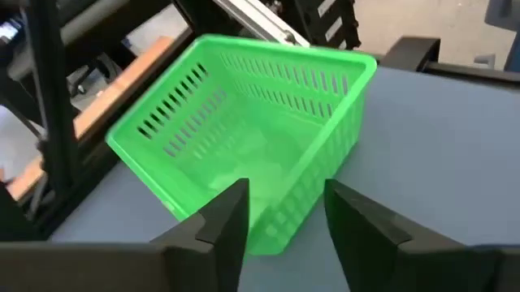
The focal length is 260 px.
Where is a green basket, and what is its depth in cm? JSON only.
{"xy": [248, 113], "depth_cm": 21.3}
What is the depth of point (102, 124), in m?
0.28
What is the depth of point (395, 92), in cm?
17.4
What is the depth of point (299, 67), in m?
0.15
